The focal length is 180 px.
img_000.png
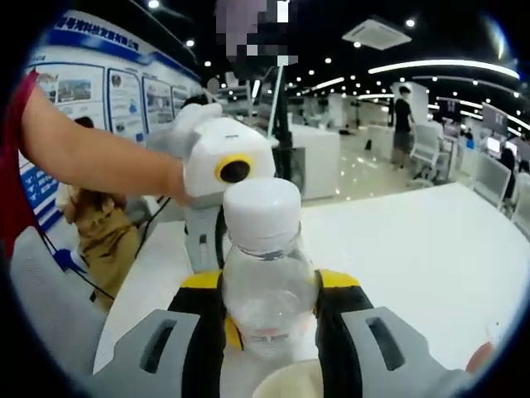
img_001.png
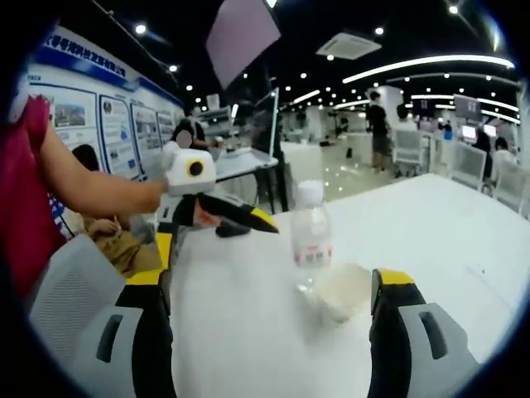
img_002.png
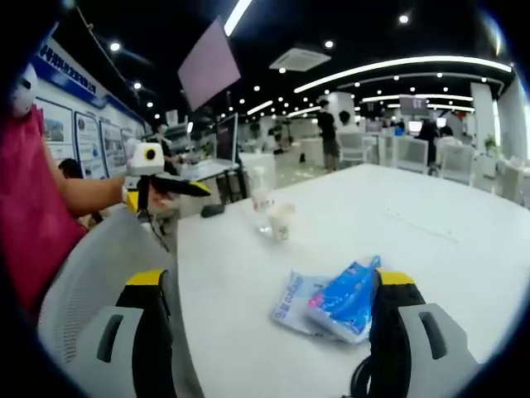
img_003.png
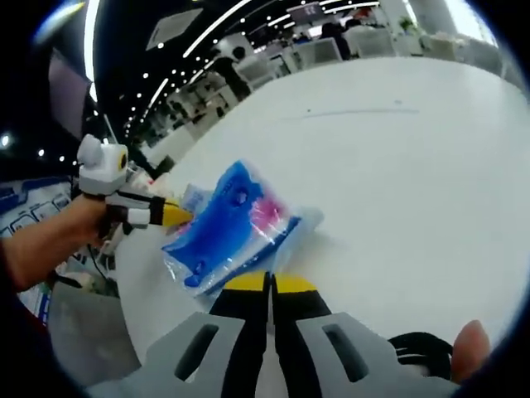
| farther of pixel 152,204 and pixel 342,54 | Pixel 342,54. |
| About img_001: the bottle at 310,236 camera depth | 211 mm. |
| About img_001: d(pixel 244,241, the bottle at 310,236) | 243 mm. |
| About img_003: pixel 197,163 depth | 473 mm. |
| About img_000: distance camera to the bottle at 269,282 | 76 mm. |
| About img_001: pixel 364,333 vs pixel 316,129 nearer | Pixel 364,333. |
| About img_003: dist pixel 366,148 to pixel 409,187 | 83 mm. |
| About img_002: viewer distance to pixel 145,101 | 3364 mm. |
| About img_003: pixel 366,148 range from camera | 197 mm. |
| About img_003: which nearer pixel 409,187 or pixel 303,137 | Pixel 409,187. |
